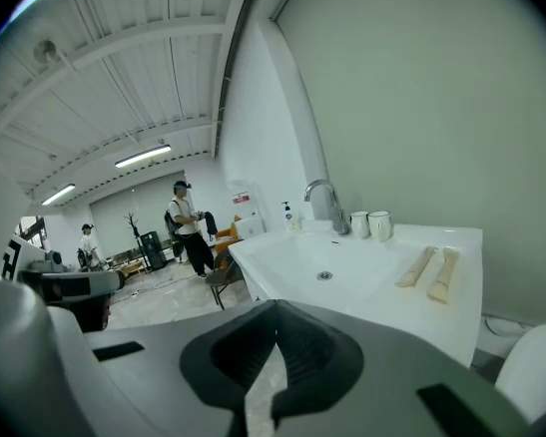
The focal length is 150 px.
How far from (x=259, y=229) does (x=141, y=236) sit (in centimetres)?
344.6

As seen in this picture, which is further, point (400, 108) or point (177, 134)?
point (177, 134)

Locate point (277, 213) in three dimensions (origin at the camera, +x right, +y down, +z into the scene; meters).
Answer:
(0.045, -0.050, 1.375)

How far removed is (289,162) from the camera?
96.9cm

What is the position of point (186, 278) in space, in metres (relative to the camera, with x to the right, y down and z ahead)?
(-1.610, 1.095, 2.473)

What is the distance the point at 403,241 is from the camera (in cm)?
41.4

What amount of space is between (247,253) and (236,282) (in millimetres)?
1460

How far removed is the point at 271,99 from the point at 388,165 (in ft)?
2.959

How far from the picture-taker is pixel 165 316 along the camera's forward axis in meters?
1.454

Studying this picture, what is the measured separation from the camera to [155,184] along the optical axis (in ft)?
10.964

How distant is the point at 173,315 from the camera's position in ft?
4.796

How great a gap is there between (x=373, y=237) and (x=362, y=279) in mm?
160

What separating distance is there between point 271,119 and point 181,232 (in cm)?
215.2

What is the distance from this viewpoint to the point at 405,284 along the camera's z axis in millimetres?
251

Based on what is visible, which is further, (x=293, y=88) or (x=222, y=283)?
(x=222, y=283)

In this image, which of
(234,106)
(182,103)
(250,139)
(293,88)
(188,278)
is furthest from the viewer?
(188,278)

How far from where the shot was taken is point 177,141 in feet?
9.570

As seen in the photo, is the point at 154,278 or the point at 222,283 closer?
the point at 222,283

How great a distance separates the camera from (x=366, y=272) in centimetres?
47.6

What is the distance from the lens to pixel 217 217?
3847 mm

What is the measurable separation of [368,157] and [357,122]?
0.183 metres

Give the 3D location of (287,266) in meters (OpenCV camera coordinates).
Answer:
(0.076, 0.251, 0.756)

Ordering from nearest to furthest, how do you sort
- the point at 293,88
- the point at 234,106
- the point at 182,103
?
the point at 293,88 → the point at 234,106 → the point at 182,103
